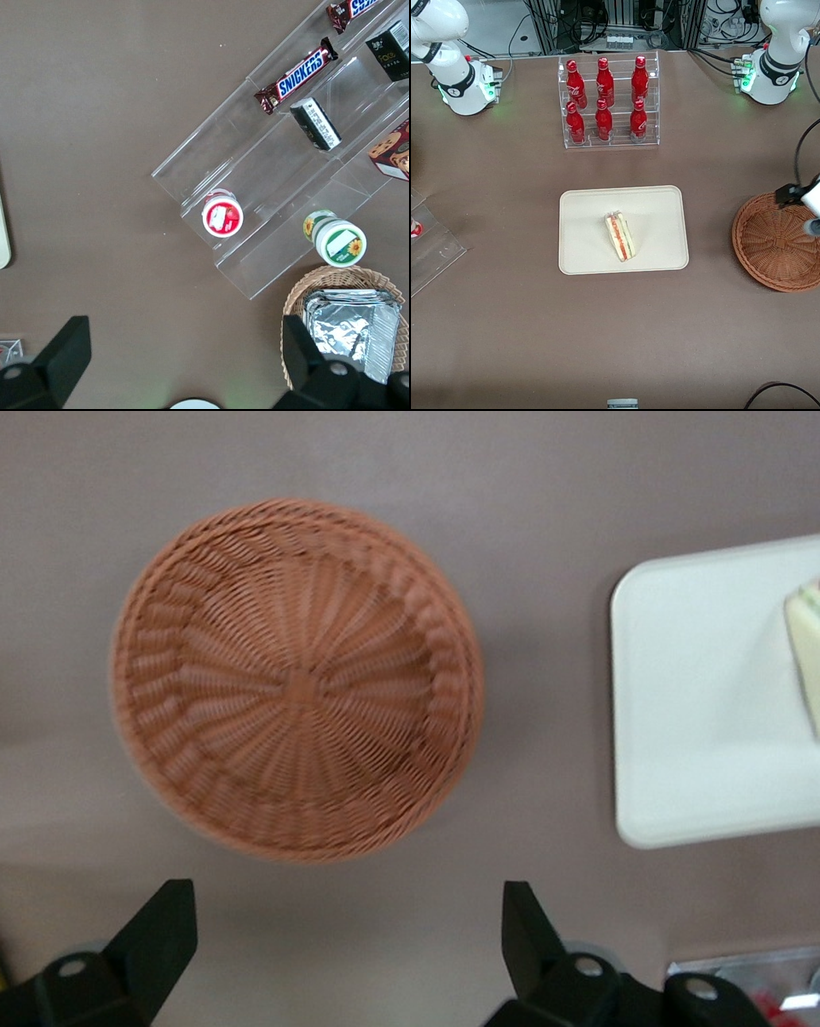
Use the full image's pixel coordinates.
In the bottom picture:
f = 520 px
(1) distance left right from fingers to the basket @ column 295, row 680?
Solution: 7.0 cm left
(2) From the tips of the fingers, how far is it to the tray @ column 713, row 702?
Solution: around 43.9 cm
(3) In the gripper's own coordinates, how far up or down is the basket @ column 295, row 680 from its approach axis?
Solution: 3.8 cm up
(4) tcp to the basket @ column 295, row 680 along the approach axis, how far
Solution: around 29.9 cm
